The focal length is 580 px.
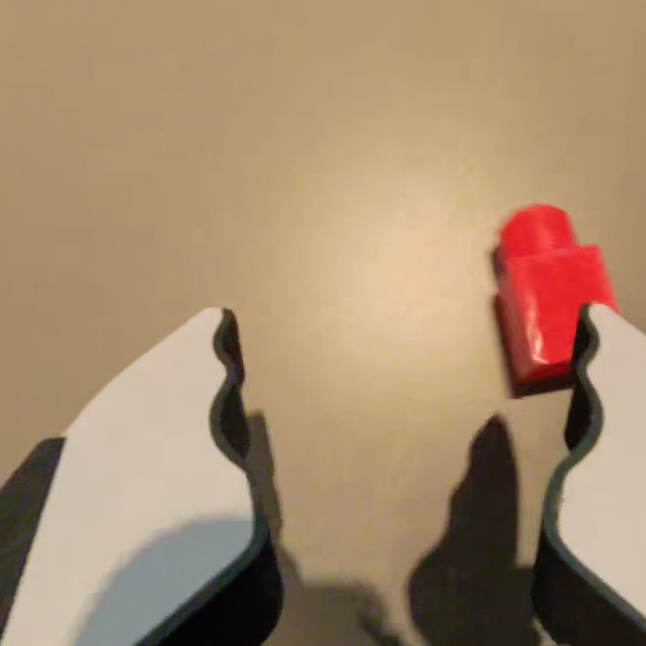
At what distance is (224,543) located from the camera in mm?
73

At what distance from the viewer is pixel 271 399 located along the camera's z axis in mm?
218

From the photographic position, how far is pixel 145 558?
0.073 metres

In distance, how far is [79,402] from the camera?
0.224m

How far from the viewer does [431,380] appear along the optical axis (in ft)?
0.702

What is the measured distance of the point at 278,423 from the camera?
216 millimetres

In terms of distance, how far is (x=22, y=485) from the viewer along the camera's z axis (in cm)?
8.6
